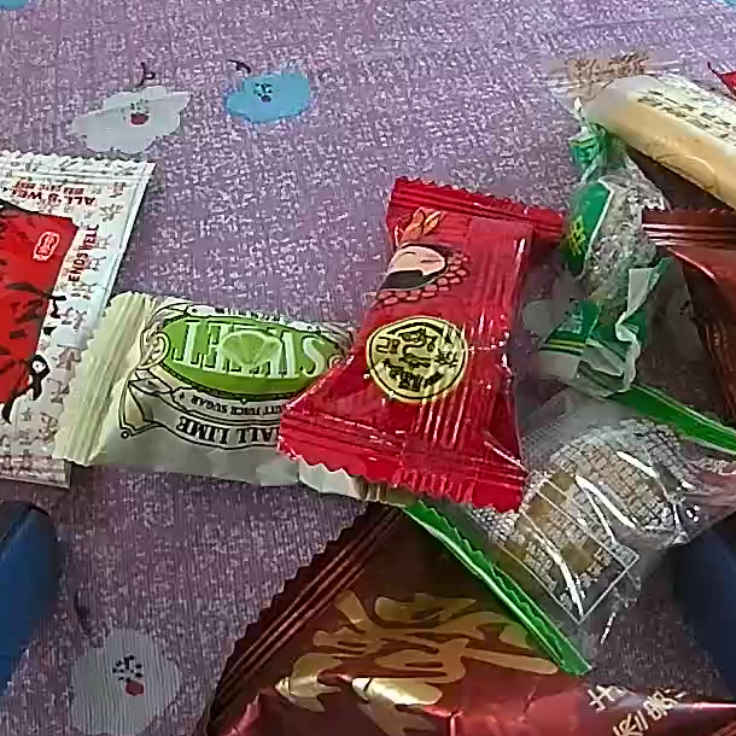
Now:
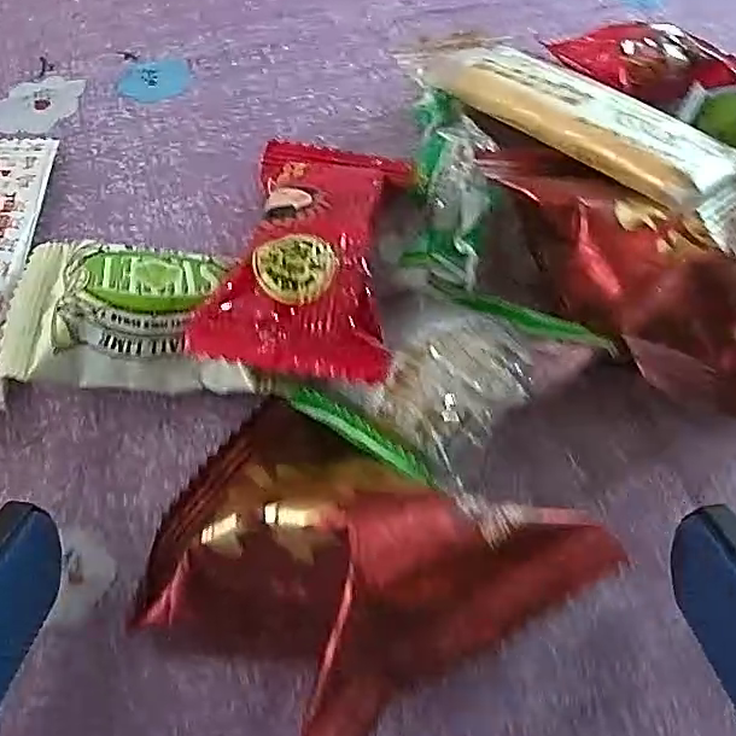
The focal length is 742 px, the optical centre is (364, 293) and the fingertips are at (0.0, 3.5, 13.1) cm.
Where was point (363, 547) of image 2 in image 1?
out of view
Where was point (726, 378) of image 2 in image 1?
out of view
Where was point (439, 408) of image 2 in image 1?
[580, 546]
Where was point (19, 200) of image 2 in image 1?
[102, 235]
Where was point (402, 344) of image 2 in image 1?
[542, 462]
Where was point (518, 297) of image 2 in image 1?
[682, 388]
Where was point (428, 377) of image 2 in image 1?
[570, 507]
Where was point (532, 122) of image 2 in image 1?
[709, 175]
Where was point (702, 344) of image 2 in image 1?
out of view
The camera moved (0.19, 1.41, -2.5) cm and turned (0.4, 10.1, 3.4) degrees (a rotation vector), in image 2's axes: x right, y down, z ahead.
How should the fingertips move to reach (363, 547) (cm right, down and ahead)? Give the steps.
In image 1: out of view, so can't triangulate
Depth by eye ≈ 9.1 cm
Right of the camera = (x - centre x) · depth / focal length = (363 - 364) · 9.1 / 742 = 0.0 cm
Down from the camera = (y - centre y) · depth / focal length = (547 - 293) · 9.1 / 742 = 3.1 cm
Offset = (right, down, depth) - fingertips = (0.0, 3.1, 9.1) - (0.0, 3.5, 13.1) = (0.0, -0.4, -4.0) cm
If I closed now, would that point be between the fingertips? maybe
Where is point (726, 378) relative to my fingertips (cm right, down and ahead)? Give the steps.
In image 1: out of view, so can't triangulate
Depth by eye ≈ 13.4 cm
Right of the camera ≈ 7.2 cm
Down from the camera ≈ 1.7 cm
Offset = (right, down, depth) - fingertips = (7.2, 1.7, 13.4) - (0.0, 3.5, 13.1) = (7.2, -1.8, 0.3) cm
If I closed now, would that point be between the fingertips? no
